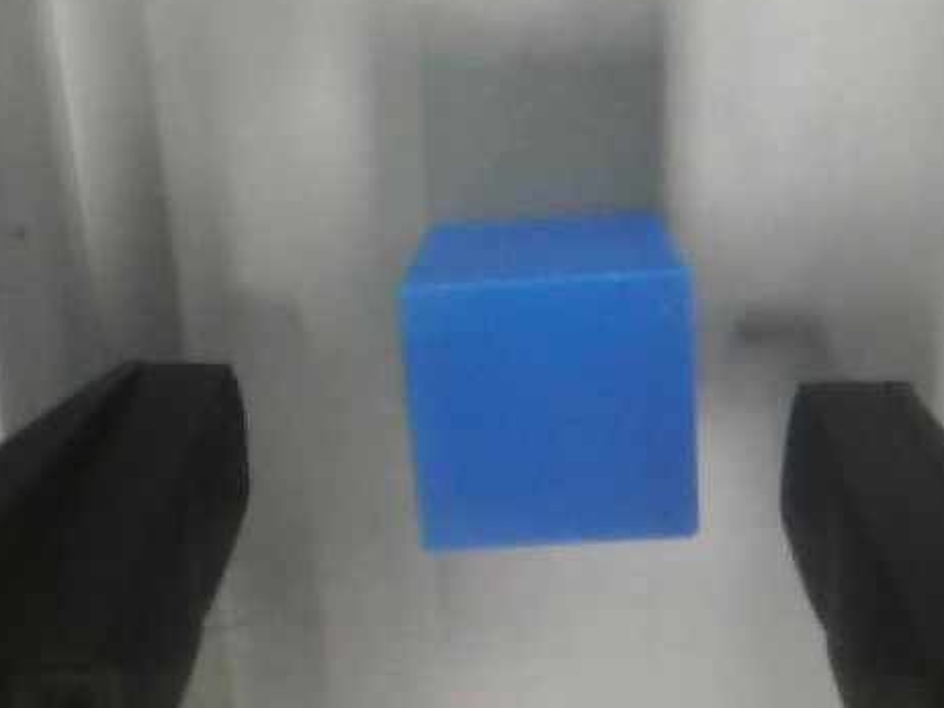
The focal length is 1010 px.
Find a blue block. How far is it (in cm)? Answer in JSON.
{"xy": [545, 326], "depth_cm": 12.6}
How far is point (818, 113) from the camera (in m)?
0.150
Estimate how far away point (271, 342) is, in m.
0.159
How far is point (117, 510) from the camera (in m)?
0.095
